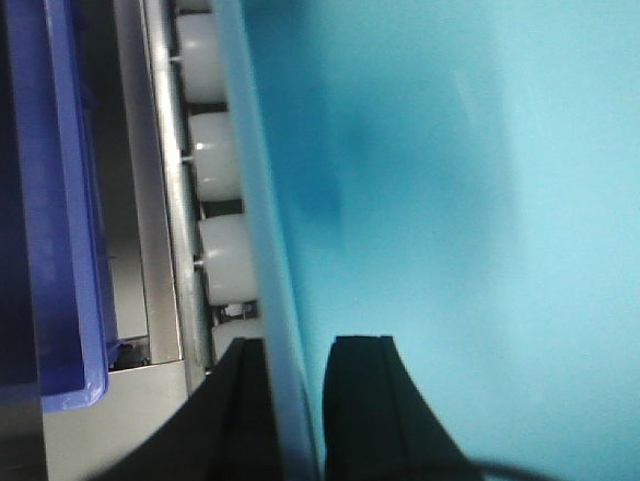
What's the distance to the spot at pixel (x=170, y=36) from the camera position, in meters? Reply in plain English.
The camera is separated from the spot at pixel (x=170, y=36) by 0.19 m.
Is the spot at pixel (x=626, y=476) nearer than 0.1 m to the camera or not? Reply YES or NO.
NO
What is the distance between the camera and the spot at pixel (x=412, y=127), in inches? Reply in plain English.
Along the camera's viewing axis, the spot at pixel (x=412, y=127) is 8 in out.
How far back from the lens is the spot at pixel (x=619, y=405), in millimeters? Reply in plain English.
From the lens, the spot at pixel (x=619, y=405) is about 196 mm away.
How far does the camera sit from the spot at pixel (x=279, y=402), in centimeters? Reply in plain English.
From the viewpoint of this photo, the spot at pixel (x=279, y=402) is 9 cm away.
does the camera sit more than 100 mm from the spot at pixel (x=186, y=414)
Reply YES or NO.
NO
